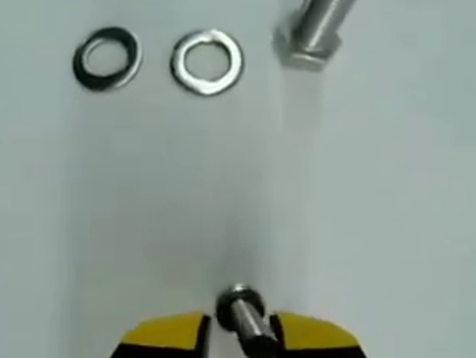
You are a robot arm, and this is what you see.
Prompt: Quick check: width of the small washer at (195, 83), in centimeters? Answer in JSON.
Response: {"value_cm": 3.4}

